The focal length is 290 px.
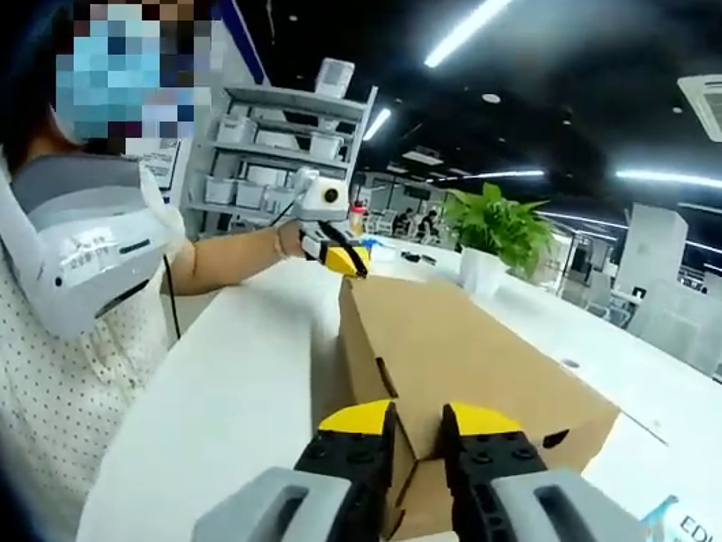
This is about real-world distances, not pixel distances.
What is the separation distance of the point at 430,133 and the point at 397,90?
130.7cm

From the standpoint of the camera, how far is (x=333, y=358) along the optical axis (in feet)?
1.094

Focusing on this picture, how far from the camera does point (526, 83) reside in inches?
85.10

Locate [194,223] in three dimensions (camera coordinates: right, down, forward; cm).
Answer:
(-163.7, -45.5, 242.9)

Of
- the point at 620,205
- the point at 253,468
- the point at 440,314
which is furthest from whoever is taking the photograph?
the point at 620,205

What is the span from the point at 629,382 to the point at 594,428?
0.433 metres

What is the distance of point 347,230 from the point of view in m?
0.422

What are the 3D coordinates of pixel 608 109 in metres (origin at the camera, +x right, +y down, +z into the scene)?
(2.448, -1.731, 1.774)

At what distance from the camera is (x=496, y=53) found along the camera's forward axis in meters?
1.903

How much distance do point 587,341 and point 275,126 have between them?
3819 millimetres

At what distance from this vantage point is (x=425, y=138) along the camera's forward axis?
4.699 meters

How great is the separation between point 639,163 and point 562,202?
227.5cm

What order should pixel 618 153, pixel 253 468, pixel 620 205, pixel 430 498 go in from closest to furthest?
pixel 430 498
pixel 253 468
pixel 618 153
pixel 620 205

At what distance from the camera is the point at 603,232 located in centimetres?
396.4

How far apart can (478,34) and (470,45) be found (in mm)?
210

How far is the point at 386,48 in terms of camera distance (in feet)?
7.798

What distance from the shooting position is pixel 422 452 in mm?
94

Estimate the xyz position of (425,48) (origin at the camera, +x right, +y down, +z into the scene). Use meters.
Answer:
(0.533, -2.250, 2.202)

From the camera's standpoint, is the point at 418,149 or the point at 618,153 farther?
the point at 418,149

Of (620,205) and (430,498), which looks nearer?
(430,498)

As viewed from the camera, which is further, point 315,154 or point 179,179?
point 315,154

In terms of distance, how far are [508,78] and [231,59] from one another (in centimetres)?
279.1

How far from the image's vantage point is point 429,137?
4.610 metres
